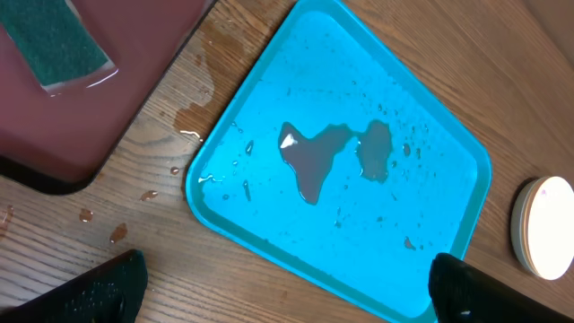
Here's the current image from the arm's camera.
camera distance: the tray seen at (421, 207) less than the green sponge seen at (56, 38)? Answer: Nope.
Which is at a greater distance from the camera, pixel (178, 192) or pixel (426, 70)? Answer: Pixel (426, 70).
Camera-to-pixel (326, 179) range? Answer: 0.355m.
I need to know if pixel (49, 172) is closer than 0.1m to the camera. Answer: Nope.
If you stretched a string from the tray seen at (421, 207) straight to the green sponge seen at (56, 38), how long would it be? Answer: 0.454m.
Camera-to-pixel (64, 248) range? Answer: 0.248m.
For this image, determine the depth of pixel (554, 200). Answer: 0.552m.
